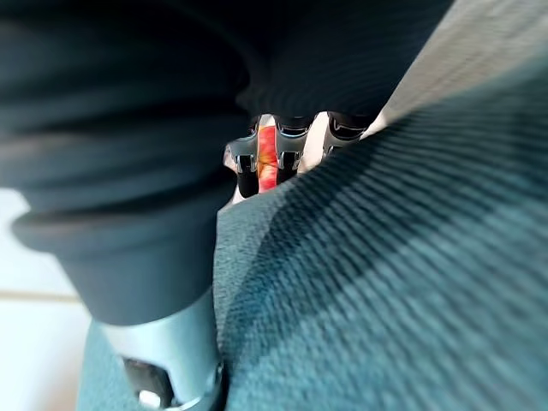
(1) What distance is the surface at [437, 155] from the camera at? A rough figure will do.
Solution: 3 inches
(2) What distance is the surface at [204, 358] from the camera at? A rough figure will do.
Solution: 3 inches
(3) What distance is the surface at [383, 157] from the camera at? A rough figure will do.
Solution: 3 inches
(4) What distance is the surface at [499, 31] from the camera at? A rough figure will do.
Solution: 6 inches
(5) What distance is the surface at [318, 264] from the camera at? A rough figure will do.
Solution: 3 inches
